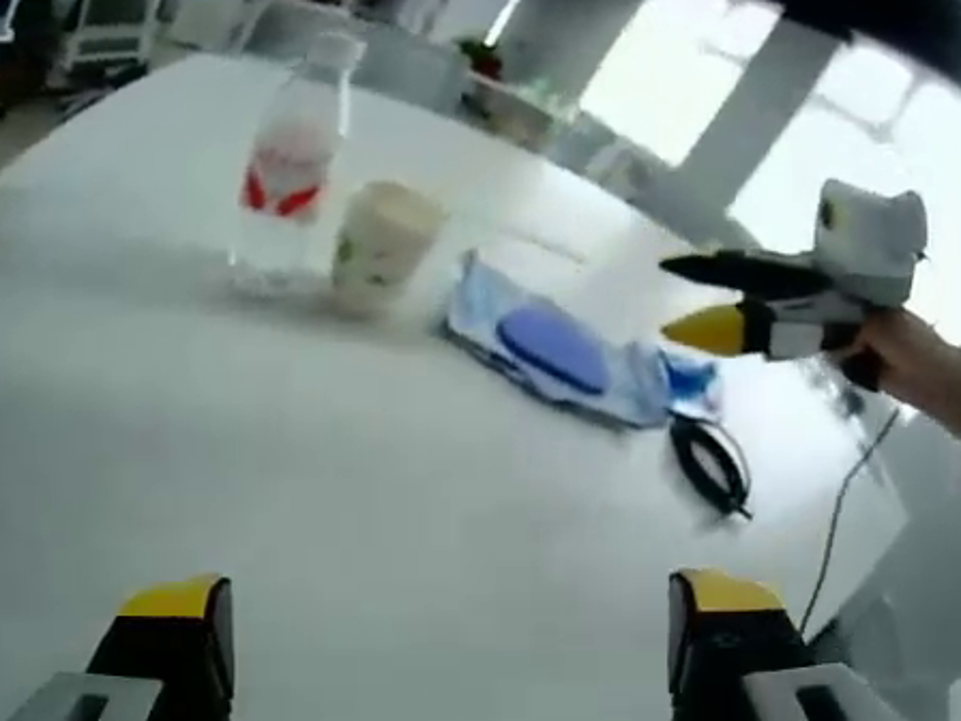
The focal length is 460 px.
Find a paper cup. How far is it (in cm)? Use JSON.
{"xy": [385, 247], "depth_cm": 27.6}
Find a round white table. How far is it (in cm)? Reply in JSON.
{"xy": [114, 438], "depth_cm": 18.2}
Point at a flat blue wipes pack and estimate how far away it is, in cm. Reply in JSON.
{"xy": [554, 346], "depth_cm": 38.6}
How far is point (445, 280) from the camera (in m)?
0.406
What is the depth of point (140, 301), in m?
0.242
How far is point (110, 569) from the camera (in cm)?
14.4
